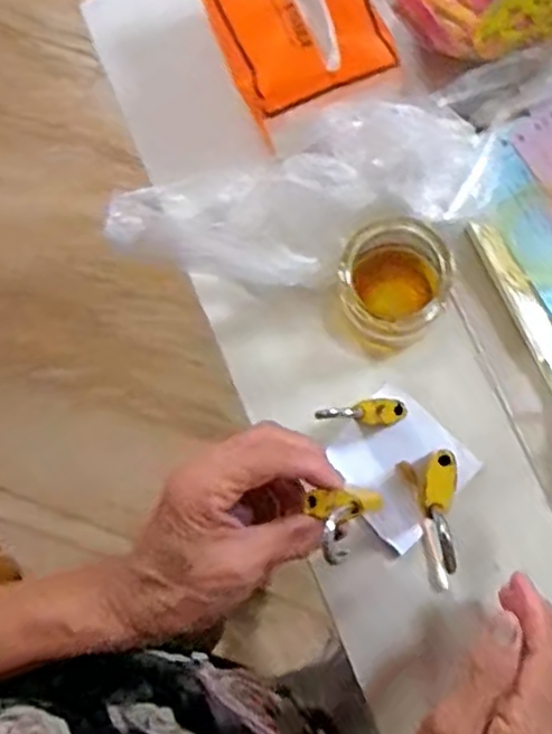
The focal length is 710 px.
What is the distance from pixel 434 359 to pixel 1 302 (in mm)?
1136

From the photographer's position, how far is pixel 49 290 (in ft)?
4.546

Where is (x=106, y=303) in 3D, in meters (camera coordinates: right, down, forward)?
(-0.298, -0.127, 1.382)

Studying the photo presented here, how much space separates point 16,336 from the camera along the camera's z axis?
138.4cm

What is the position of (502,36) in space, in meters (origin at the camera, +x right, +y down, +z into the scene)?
(0.130, -0.191, 0.375)

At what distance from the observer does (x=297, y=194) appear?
421mm

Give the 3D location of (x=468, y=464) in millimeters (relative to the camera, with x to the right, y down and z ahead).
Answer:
(113, 54, 407)

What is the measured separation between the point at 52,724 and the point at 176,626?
0.225ft

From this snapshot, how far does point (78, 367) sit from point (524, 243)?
109.2cm

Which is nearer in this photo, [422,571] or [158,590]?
[158,590]

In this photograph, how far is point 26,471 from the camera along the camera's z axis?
1.358 m

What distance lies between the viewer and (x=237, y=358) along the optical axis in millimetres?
435

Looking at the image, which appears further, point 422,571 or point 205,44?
point 205,44

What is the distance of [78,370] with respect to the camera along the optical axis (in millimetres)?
1372

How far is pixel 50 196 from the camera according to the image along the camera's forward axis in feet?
4.623

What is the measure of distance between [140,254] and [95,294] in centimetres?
10.9

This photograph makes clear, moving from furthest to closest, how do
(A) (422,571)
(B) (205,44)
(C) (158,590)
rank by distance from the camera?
(B) (205,44), (A) (422,571), (C) (158,590)

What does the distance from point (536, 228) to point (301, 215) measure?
14.1 centimetres

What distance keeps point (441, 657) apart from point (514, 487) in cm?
10.0

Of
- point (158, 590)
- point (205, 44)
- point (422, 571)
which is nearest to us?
point (158, 590)

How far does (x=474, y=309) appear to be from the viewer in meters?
0.411

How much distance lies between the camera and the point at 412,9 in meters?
0.404
